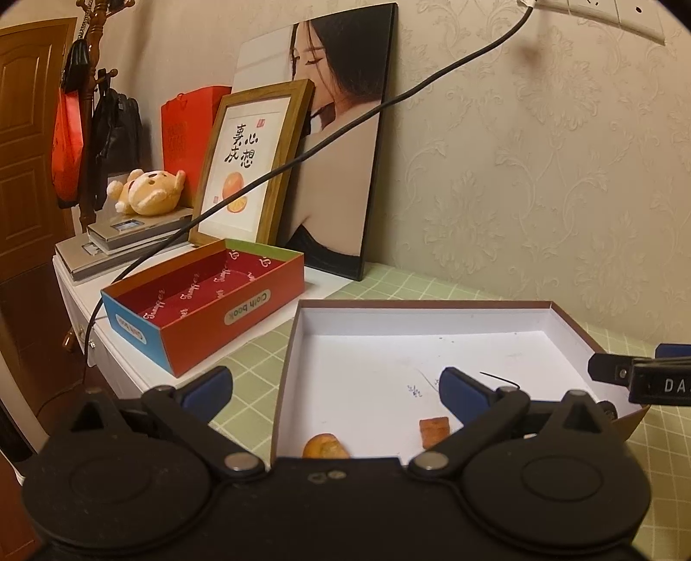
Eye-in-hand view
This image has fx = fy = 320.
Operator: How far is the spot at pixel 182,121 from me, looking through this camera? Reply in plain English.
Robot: Approximately 64.4cm.
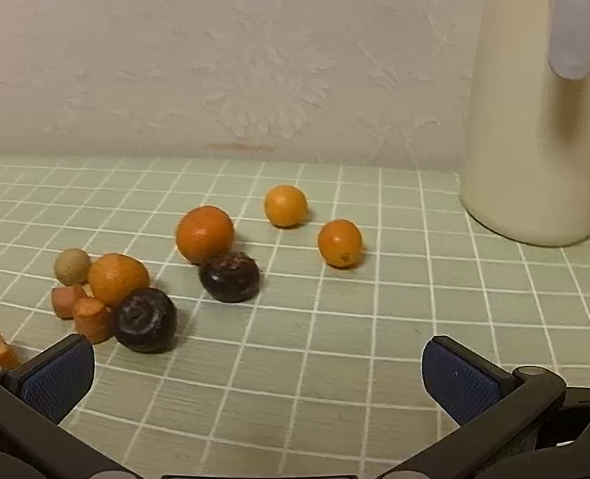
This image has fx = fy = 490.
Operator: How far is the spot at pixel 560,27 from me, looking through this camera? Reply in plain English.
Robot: Approximately 24.1cm.
